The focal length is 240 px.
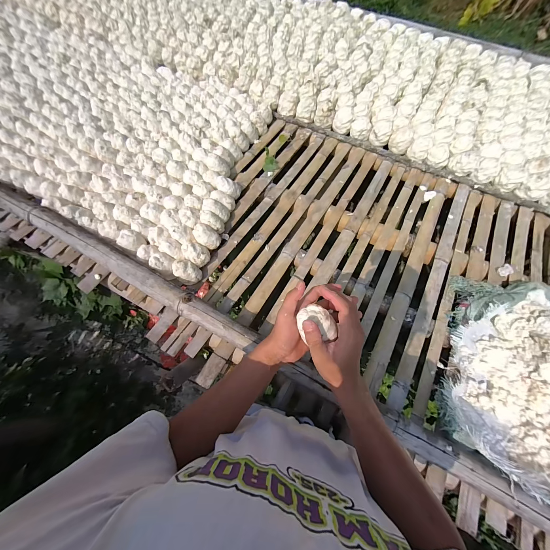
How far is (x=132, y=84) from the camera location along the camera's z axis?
103.3 cm

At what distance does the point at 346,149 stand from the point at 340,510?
3.686 feet

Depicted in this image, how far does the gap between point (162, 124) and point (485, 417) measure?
4.469ft

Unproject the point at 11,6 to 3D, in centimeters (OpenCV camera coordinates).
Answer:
(-134.2, -136.8, 120.7)

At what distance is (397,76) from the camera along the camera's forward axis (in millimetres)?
1109

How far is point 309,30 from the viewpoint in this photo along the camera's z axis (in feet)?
4.108

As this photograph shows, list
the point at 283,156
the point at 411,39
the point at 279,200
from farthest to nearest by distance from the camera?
the point at 411,39
the point at 283,156
the point at 279,200

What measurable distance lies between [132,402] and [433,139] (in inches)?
72.62

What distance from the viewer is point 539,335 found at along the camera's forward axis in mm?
606

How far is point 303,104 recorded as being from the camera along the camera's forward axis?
102.4 centimetres

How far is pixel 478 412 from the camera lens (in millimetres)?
565

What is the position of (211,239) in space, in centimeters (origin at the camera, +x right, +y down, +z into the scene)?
(-19.6, -11.0, 72.6)

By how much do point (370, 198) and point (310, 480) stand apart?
87.7cm

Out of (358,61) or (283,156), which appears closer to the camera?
(283,156)

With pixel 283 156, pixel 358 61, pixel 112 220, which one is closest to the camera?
pixel 112 220

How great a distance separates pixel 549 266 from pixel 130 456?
1237mm

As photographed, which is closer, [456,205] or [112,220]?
[112,220]

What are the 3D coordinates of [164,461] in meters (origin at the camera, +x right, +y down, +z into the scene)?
(-0.134, 0.225, 0.287)

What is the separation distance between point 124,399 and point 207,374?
0.942 m

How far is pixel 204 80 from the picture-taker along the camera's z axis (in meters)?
1.067

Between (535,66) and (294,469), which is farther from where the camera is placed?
(535,66)

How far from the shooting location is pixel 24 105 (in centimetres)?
91.3

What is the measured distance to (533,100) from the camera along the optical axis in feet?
3.536
